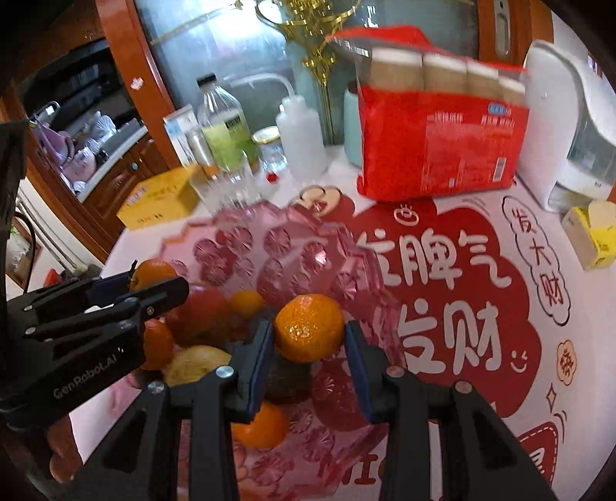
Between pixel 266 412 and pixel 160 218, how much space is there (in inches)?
14.61

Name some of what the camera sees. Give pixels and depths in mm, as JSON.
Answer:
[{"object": "red apple", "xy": [200, 312], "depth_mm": 182}]

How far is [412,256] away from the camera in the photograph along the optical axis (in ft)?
0.803

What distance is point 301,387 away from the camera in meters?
0.159

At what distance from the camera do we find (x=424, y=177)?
0.828ft

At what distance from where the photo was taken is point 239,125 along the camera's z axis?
309mm

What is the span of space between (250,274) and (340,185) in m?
0.188

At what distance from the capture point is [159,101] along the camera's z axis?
314 millimetres

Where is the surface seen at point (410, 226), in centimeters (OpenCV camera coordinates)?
(12.6, -4.8, 26.9)

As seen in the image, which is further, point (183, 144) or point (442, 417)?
point (183, 144)

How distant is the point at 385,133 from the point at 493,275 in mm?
202

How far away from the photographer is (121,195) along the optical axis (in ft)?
3.115

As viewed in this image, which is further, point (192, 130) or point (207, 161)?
point (207, 161)

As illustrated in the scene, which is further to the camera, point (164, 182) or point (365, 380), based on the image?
point (164, 182)

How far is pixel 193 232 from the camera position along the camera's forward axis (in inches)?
9.33

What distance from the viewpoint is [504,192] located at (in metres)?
0.276

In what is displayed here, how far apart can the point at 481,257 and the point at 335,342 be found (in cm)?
23.0

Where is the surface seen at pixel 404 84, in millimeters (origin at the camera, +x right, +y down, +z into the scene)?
(93, -178, 166)
